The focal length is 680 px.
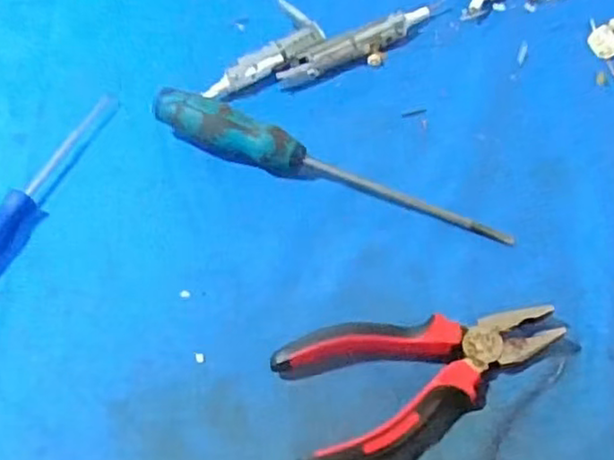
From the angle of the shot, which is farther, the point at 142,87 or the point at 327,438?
the point at 142,87

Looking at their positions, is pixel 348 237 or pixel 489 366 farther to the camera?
pixel 348 237

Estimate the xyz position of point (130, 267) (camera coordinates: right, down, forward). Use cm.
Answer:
(-11.2, 2.4, 43.2)

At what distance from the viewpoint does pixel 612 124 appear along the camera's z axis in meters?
0.468

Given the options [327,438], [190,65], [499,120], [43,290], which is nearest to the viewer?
[327,438]

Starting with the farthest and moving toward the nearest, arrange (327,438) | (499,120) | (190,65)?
(190,65) > (499,120) > (327,438)

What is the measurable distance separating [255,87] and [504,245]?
0.210 m

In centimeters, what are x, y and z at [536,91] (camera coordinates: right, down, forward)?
(16.3, -9.9, 48.9)

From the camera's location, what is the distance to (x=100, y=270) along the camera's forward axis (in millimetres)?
431

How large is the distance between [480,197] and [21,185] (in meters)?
0.307

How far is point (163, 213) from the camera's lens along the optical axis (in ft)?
1.494

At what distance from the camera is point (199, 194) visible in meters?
0.463

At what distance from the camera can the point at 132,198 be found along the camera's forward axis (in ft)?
1.518

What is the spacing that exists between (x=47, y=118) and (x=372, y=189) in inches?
9.72

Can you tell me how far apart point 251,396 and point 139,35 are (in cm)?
31.8

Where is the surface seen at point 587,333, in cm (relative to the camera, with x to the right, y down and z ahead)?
(15.8, 5.8, 38.7)

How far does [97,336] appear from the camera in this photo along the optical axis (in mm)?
406

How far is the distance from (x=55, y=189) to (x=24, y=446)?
6.81 inches

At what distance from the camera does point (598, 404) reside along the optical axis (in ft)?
1.198

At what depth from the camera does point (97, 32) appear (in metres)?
0.553

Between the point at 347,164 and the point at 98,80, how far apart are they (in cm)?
20.9

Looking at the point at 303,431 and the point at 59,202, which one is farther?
the point at 59,202

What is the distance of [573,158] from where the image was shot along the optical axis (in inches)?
17.86
